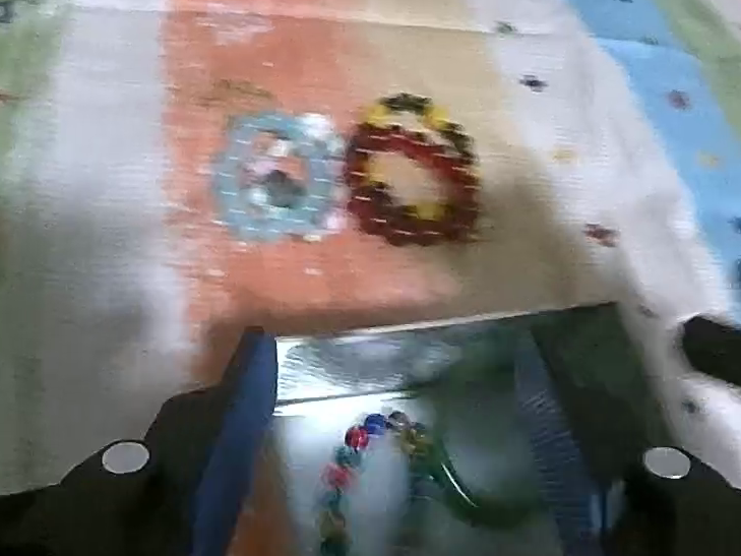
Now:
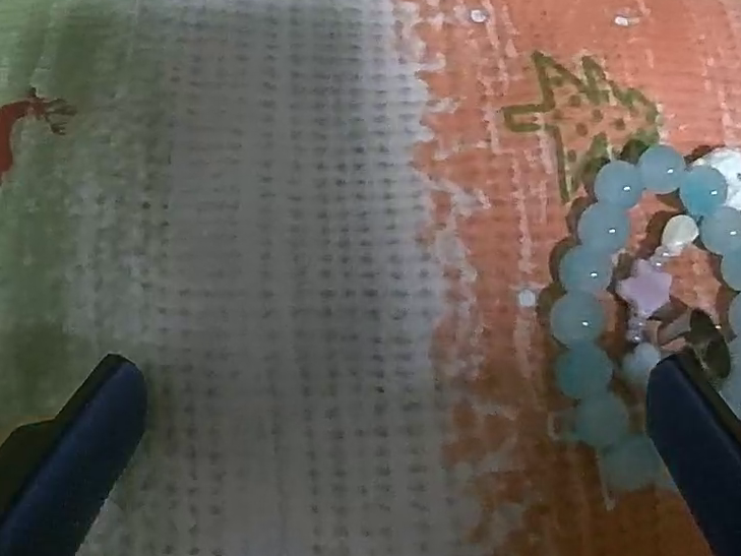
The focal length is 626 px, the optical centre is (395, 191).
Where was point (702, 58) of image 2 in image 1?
[311, 78]
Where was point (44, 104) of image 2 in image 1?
[2, 96]
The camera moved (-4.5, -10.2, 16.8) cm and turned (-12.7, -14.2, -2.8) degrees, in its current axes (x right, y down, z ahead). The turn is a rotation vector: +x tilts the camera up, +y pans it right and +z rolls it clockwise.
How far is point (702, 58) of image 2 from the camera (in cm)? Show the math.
Same point in image 1: (311, 78)
Lens distortion: too large to triangulate
Estimated depth ≈ 15.8 cm
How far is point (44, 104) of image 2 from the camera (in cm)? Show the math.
Same point in image 1: (2, 96)
Lens distortion: too large to triangulate
Estimated depth ≈ 13.2 cm
